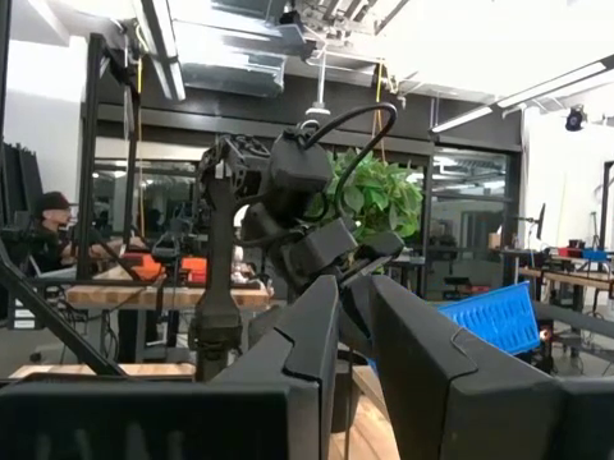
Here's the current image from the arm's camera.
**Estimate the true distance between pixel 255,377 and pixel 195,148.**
3.82 metres

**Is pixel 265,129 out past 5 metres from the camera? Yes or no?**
no

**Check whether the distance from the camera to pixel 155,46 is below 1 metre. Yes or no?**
no

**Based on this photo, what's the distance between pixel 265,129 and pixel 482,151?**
2.11 metres

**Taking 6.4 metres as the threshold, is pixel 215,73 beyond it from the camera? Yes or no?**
no

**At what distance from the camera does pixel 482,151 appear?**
4.03 metres

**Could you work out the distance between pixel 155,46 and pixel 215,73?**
0.87 metres

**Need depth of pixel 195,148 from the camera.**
3.69 metres

